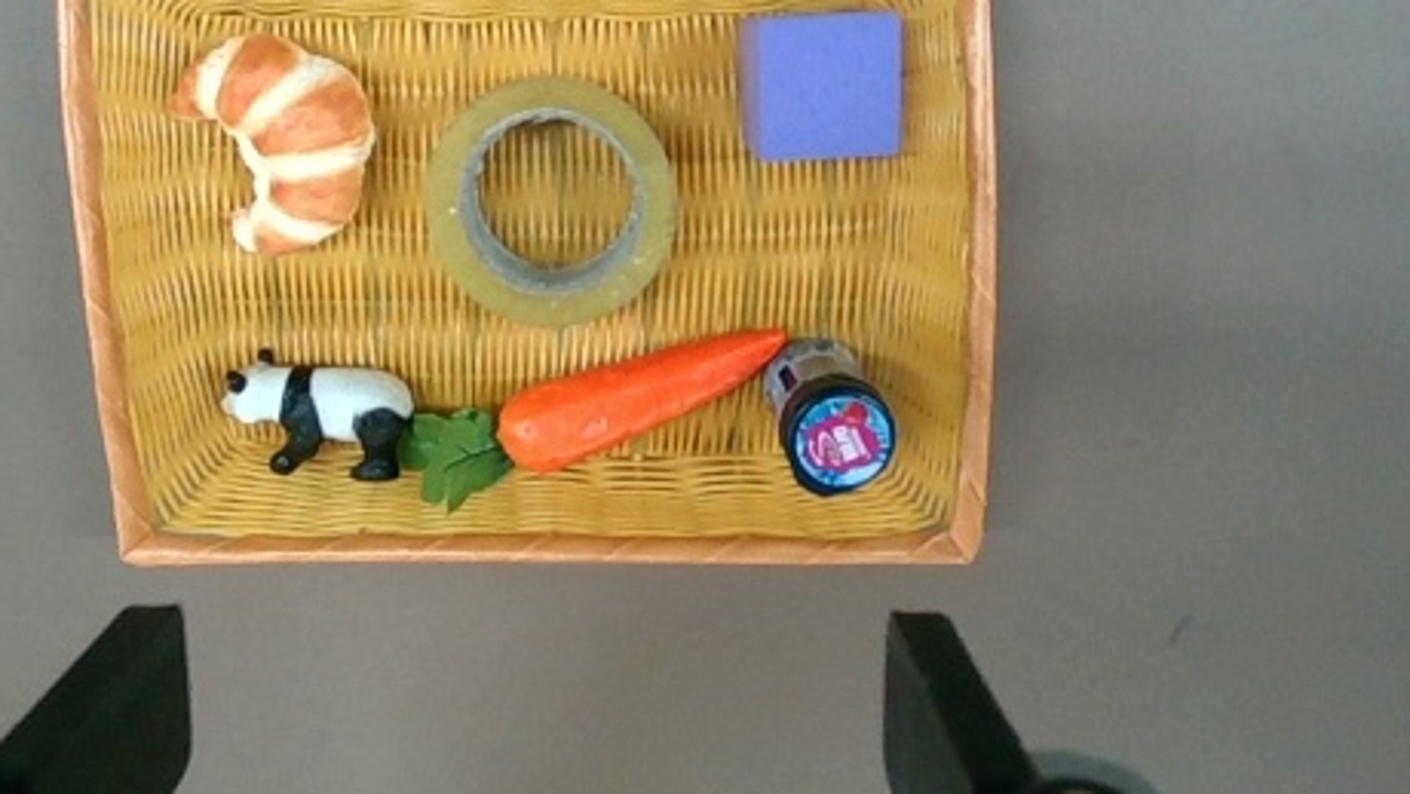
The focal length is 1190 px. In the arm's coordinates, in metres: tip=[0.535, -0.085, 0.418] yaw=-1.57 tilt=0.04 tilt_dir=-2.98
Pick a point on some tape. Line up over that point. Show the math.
Tape: pixel (547, 197)
Going straight down, the gripper lands at: (584, 260)
Gap right in the picture: about -0.018 m
Gap up in the picture: about 0.029 m
Picture right, in the arm's axes = (cos(yaw), sin(yaw)) = (cos(-1.57), sin(-1.57)) = (0.001, -1.000)
Picture up, in the arm's axes = (-sin(yaw), cos(yaw)) = (1.000, 0.001)
Move = gap right * picture right + gap up * picture up = -0.018 * (0.001, -1.000) + 0.029 * (1.000, 0.001) = (0.029, 0.018) m
New position = tip + move = (0.535, -0.085) + (0.029, 0.018) = (0.564, -0.067) m
Distance to move = sqrt(0.029^2 + 0.018^2) = 0.034 m
Lined up to begin with (within 0.02 m)? 0.034 >= 0.02, so no
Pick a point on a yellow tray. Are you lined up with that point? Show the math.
Yellow tray: pixel (528, 550)
Going straight down, the gripper lands at: (584, 260)
Gap right in the picture: about -0.028 m
Gap up in the picture: about -0.126 m
Picture right, in the arm's axes = (cos(yaw), sin(yaw)) = (cos(-1.57), sin(-1.57)) = (0.001, -1.000)
Picture up, in the arm's axes = (-sin(yaw), cos(yaw)) = (1.000, 0.001)
Move = gap right * picture right + gap up * picture up = -0.028 * (0.001, -1.000) + (-0.126) * (1.000, 0.001) = (-0.126, 0.028) m
New position = tip + move = (0.535, -0.085) + (-0.126, 0.028) = (0.409, -0.057) m
Distance to move = sqrt((-0.126)^2 + 0.028^2) = 0.129 m
Lined up (within 0.02 m)? 0.129 >= 0.02, so no
